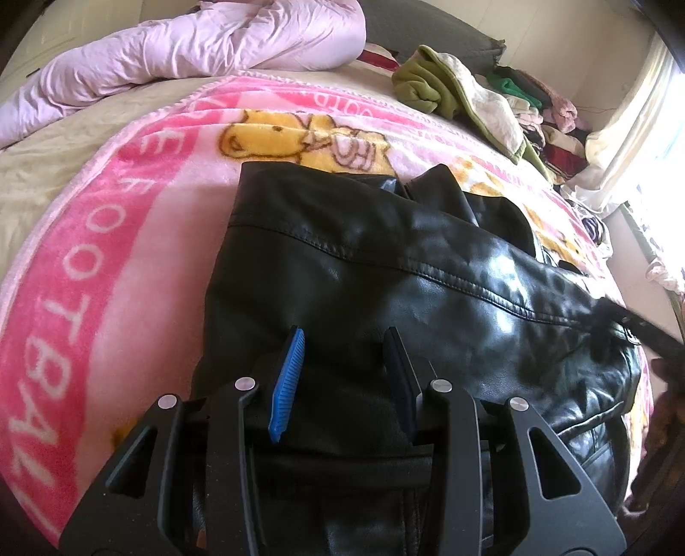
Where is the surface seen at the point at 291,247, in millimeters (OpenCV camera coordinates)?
(-24, -12, 124)

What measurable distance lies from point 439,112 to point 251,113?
0.648m

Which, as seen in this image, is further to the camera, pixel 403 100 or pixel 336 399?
pixel 403 100

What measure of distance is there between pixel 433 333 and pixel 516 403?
0.063 metres

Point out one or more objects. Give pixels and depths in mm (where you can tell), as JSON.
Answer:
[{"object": "pink cartoon blanket", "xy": [107, 265]}, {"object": "lilac quilt", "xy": [193, 51]}, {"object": "black leather jacket", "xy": [407, 265], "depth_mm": 133}, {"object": "curtain", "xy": [634, 128]}]

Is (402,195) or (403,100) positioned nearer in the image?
(402,195)

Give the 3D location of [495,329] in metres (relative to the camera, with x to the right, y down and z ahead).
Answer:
(0.092, 0.034, 0.137)

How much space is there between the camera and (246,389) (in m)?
0.070

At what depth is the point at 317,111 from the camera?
1.093ft

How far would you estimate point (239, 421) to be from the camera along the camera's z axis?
0.057 metres

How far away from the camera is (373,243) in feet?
0.440

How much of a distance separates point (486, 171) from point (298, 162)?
0.366 metres

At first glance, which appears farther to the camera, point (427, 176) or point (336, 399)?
point (427, 176)

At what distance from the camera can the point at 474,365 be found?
120 millimetres

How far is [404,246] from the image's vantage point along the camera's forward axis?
13.7 cm

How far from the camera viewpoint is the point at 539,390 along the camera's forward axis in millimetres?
123

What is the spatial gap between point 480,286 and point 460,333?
3.7 centimetres

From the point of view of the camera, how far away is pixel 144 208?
150mm
